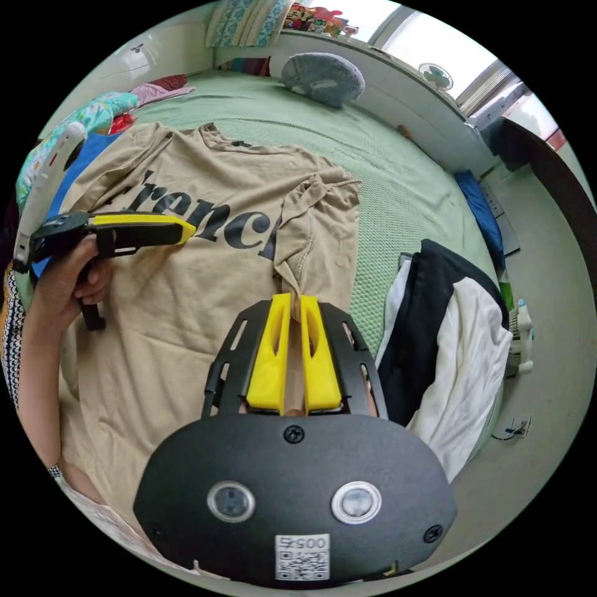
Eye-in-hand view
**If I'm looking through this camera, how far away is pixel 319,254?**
25.2 cm

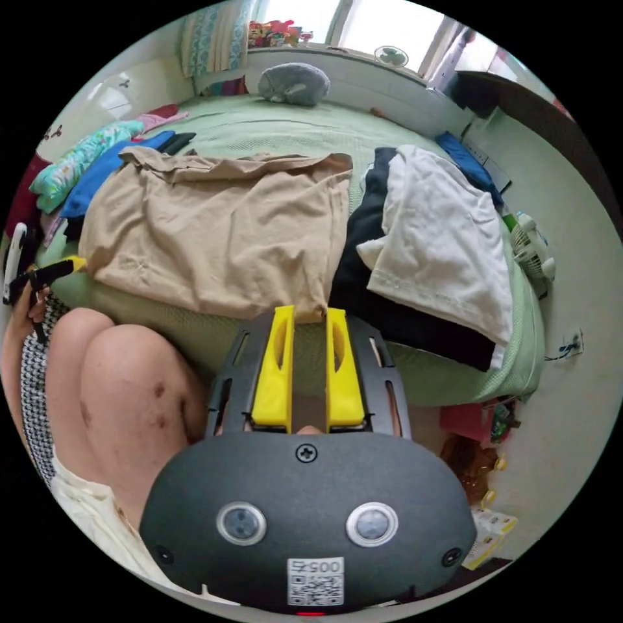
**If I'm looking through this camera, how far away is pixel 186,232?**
23.5 cm

